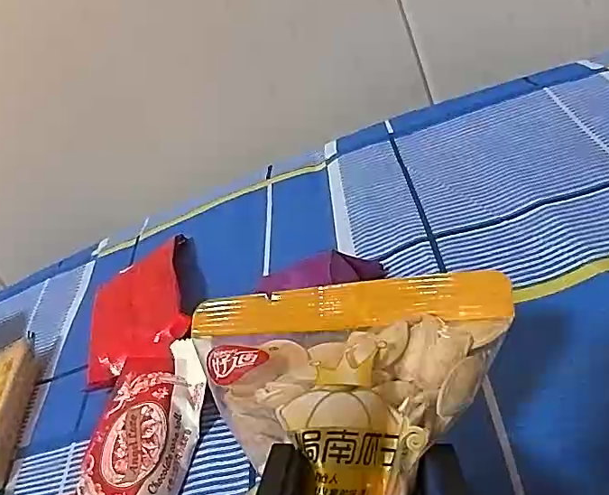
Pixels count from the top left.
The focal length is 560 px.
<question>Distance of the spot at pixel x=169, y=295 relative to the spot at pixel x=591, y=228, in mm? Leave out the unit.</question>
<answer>185</answer>
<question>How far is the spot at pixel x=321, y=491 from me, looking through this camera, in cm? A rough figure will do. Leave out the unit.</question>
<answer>11</answer>
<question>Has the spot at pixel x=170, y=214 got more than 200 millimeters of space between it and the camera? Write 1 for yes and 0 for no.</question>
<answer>1</answer>
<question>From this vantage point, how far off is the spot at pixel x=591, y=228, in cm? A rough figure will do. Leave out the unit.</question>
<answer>20</answer>
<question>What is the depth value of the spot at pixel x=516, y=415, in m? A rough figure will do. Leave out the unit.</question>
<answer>0.15</answer>
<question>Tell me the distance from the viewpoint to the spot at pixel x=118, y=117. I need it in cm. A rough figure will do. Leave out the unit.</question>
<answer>38</answer>
